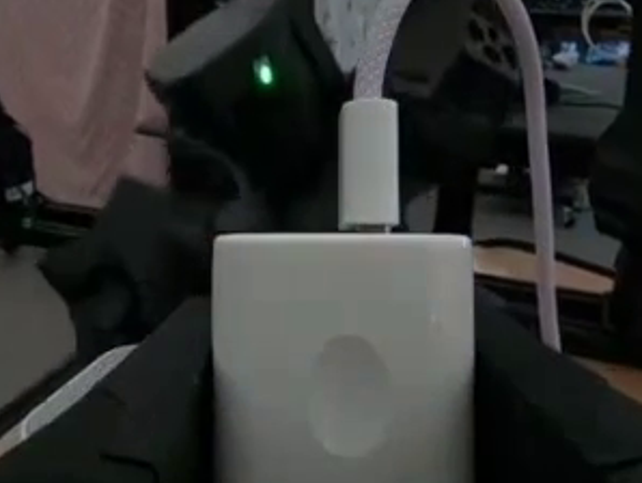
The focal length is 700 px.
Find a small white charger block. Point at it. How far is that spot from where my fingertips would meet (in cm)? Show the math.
Where the fingertips would meet: pixel (329, 323), depth: about 10.9 cm
Small white charger block: pixel (343, 309), depth: about 8.2 cm
Forward = object depth - fingertip depth = 8.2 - 10.9 = -2.7 cm
Right of the fingertips: about -0.1 cm
Down from the fingertips: about -0.6 cm
Straight-line distance = sqrt(forward^2 + right^2 + down^2) = sqrt((-2.7)^2 + (-0.1)^2 + (-0.6)^2) = 2.8 cm
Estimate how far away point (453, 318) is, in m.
0.08
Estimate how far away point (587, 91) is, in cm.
95.3
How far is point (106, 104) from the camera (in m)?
2.35
